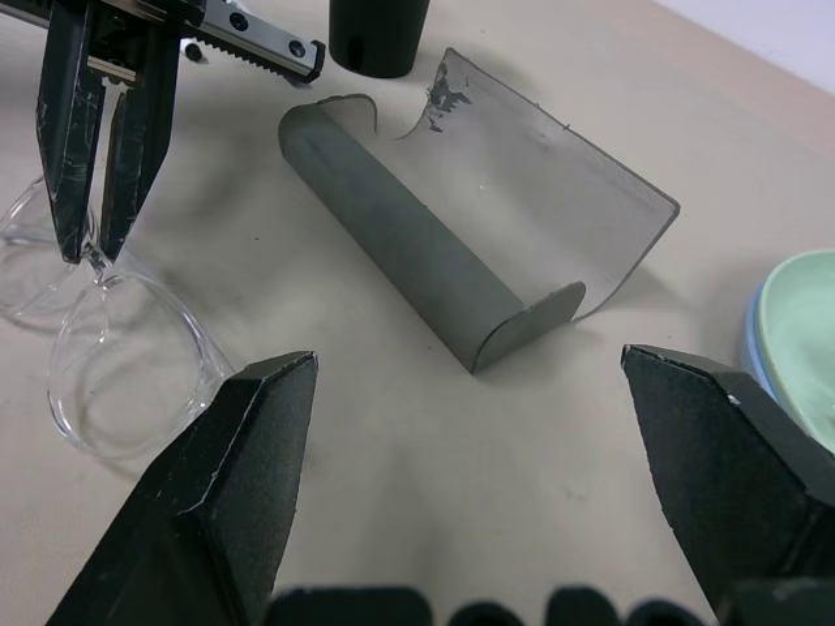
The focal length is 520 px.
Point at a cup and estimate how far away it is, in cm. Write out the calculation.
Location: (379, 33)
Opposite edges: (329, 39), (419, 39)
Size in pixels = 419 - 329 = 90 px
True size ~ 5.2 cm
Depth = focal length * true size / size in pixels = 520 * 5.2 / 90 = 30.0 cm
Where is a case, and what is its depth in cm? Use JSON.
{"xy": [450, 260], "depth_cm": 18.2}
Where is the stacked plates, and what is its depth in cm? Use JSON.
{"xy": [796, 347], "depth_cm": 21.8}
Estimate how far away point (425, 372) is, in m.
0.17
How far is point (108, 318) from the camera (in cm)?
16.5
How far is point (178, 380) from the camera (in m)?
0.16
